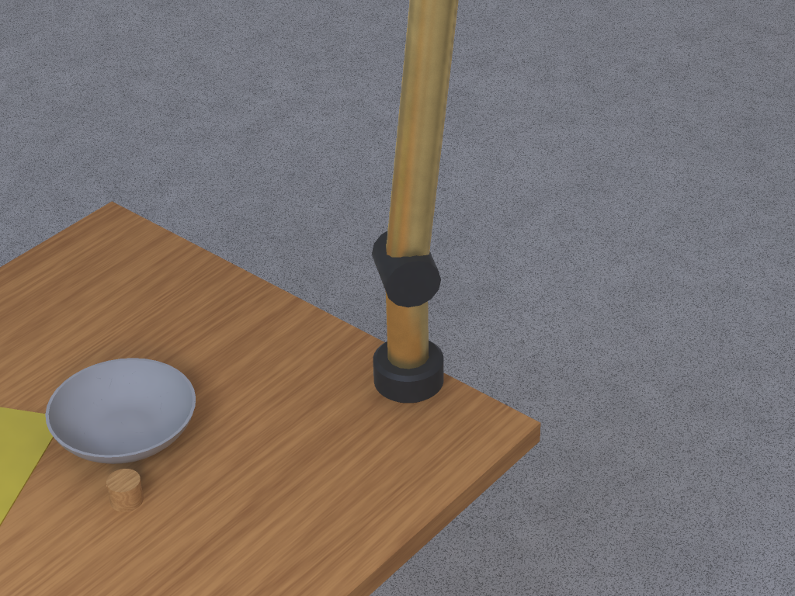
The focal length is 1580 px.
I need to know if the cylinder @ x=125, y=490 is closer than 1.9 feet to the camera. no
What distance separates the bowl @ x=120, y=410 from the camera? 5.0 feet
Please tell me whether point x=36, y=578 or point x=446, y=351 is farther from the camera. point x=446, y=351
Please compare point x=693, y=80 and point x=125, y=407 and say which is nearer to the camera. point x=125, y=407
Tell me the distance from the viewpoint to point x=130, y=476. 4.7 feet
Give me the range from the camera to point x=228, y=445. 4.9 feet
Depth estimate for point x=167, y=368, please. 5.0 feet
